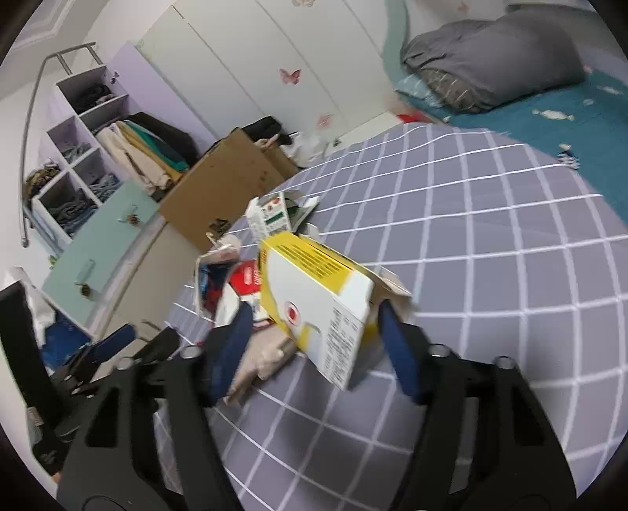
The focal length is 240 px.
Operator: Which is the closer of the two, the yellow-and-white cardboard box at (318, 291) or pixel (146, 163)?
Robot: yellow-and-white cardboard box at (318, 291)
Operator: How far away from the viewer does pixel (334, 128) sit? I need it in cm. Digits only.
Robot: 136.3
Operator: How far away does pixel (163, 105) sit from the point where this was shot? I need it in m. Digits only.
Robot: 1.130
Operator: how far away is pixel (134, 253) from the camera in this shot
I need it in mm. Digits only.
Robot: 858
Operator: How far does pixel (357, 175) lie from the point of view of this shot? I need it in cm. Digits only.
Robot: 27.2
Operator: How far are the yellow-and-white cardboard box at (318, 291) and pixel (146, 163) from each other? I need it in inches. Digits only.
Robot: 49.9
